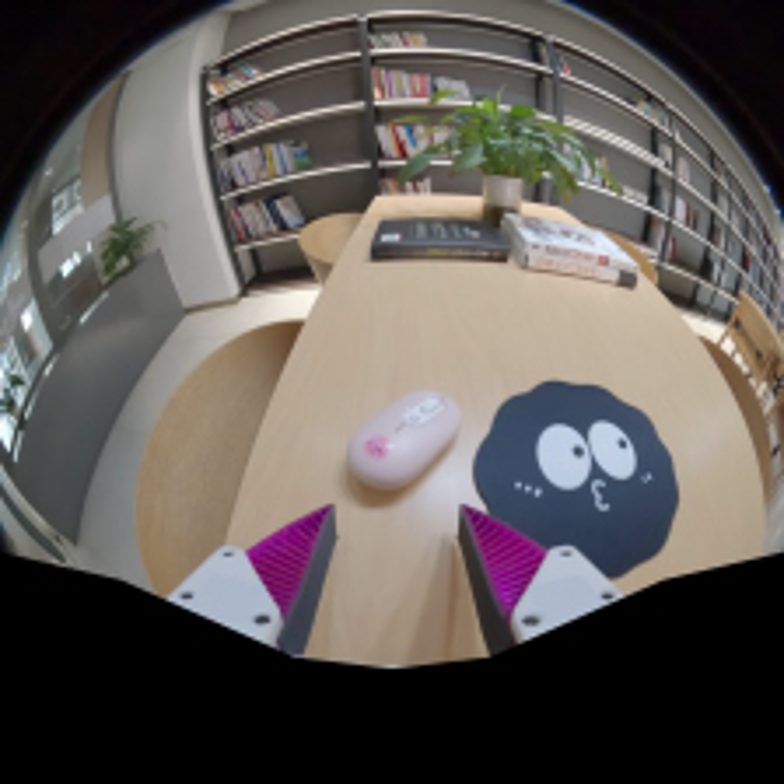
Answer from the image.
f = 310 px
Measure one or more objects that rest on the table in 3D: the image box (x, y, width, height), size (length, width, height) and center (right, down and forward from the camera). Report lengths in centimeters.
- pink computer mouse: [350, 392, 112, 98], [9.8, 5.3, 3.6], [1.3, 3.9, 23.8] cm

